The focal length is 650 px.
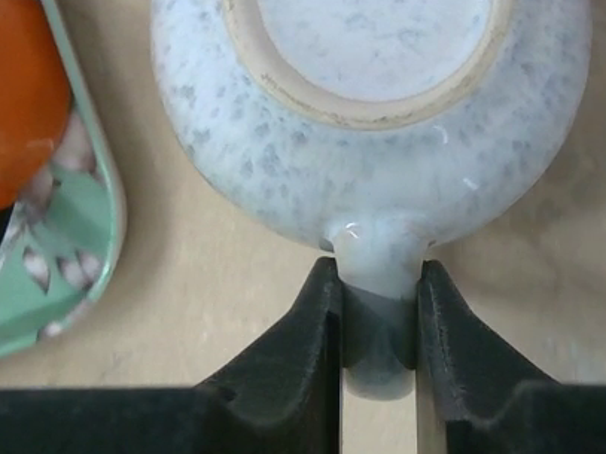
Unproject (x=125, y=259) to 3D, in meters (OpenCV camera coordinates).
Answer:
(-0.063, 0.012, 0.246)

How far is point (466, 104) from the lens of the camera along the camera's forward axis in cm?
11.0

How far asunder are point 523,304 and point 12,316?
0.189m

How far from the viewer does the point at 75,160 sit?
0.801 feet

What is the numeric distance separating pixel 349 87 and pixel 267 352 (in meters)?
0.047

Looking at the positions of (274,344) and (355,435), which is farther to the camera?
(355,435)

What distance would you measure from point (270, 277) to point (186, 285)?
3.2cm

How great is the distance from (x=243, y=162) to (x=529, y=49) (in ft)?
0.183

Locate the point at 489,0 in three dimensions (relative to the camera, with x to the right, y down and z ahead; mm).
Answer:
(32, -39, 108)

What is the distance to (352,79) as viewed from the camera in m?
0.110

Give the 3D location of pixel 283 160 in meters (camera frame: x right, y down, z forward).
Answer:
(-0.003, -0.012, 0.116)

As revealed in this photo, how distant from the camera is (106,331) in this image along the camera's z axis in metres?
0.252

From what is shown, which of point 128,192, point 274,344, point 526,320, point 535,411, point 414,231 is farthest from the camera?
point 128,192

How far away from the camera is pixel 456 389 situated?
7.4 cm

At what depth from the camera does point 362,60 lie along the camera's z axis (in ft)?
0.360

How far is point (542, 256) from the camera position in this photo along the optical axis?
194mm

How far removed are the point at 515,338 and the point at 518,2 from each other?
0.121 m

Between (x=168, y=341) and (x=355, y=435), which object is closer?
(x=355, y=435)

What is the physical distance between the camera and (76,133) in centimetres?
24.3

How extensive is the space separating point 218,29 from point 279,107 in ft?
0.059

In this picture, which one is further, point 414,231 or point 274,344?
point 414,231

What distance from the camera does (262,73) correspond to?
110 millimetres

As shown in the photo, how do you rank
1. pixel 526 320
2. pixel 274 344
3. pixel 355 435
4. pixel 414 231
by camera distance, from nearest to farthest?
pixel 274 344 → pixel 414 231 → pixel 526 320 → pixel 355 435
